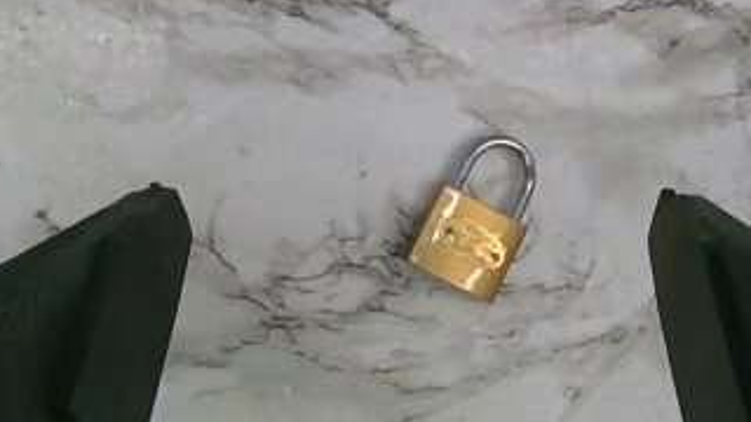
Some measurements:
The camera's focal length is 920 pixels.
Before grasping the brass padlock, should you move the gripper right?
yes
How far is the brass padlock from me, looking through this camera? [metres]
0.33 meters, roughly.
